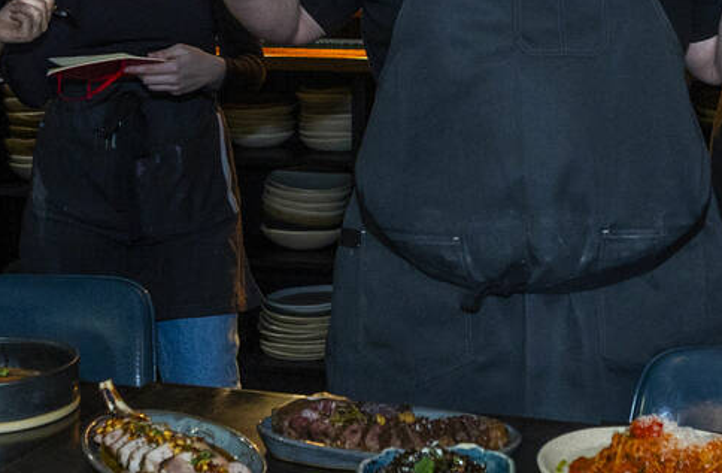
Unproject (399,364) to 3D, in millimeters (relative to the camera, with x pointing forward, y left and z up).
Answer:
(2300, -62, -204)

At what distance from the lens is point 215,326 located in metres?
3.12

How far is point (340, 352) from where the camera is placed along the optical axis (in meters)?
2.38

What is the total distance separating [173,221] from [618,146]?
121 centimetres

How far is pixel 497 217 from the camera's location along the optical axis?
2.17 m

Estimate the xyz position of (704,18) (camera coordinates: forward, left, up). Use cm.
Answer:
(229, -57, 36)

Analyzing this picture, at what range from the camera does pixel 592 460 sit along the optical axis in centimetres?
169

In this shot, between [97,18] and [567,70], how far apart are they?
1281mm

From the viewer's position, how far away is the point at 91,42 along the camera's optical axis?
306cm

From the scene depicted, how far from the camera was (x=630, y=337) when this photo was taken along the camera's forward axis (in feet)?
7.23

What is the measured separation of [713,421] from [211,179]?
1.38 meters

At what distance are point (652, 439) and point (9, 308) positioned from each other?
1277mm

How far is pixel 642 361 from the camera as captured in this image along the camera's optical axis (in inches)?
87.3

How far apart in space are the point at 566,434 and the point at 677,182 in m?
0.57

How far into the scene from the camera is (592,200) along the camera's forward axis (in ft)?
7.07

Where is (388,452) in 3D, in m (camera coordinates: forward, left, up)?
(1.68, -0.03, -0.25)

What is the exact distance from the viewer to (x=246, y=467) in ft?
5.60

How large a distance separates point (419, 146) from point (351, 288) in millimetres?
282
